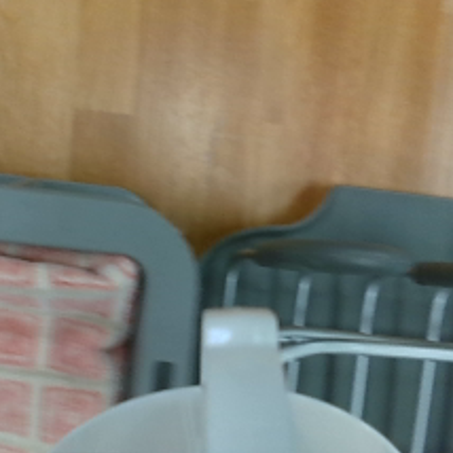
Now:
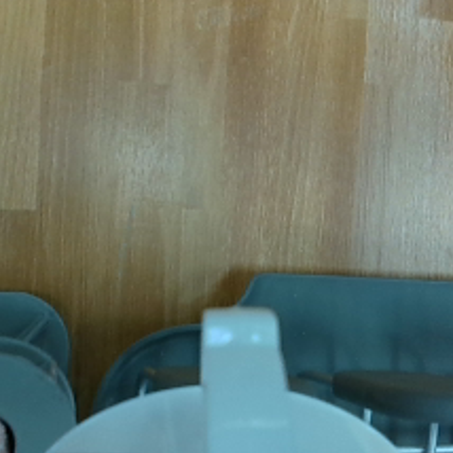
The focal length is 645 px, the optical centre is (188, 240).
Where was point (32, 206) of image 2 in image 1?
[129, 111]
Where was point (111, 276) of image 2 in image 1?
[196, 181]
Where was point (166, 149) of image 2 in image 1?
[254, 64]
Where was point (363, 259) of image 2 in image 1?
[433, 182]
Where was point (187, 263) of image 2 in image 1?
[266, 175]
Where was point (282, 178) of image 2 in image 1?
[361, 100]
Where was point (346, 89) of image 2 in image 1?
[427, 17]
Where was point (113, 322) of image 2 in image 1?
[195, 225]
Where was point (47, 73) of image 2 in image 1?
out of view
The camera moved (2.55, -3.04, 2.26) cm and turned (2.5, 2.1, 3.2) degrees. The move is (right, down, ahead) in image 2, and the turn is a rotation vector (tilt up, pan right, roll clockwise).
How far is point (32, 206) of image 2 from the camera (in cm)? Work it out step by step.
In image 1: (129, 111)
Lens distortion: small
With the camera's turn undone = (129, 111) rotated by (-2.5, -2.1, -3.2) degrees = (99, 144)
Parallax in x = 99 - 32 = 67 px
Pixels from centre = 99 - 188 = -89 px
Depth = (focal length * move right - pixels from centre * move ahead) / parallax = (645 * 2.55 - (-89) * 2.26) / 67 = (1644.75 - (-201.14)) / 67 = 1845.89 / 67 = 27.6 cm
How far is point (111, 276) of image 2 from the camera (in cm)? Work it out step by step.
In image 1: (196, 181)
Lens distortion: small
With the camera's turn undone = (196, 181) rotated by (-2.5, -2.1, -3.2) degrees = (170, 210)
Parallax in y = 210 - 276 = -66 px
Pixels from centre = 210 - 240 = -30 px
Depth = (focal length * move down - pixels from centre * move ahead) / parallax = (645 * (-3.04) - (-30) * 2.26) / (-66) = (-1960.8 - (-67.8)) / (-66) = -1893 / (-66) = 28.7 cm
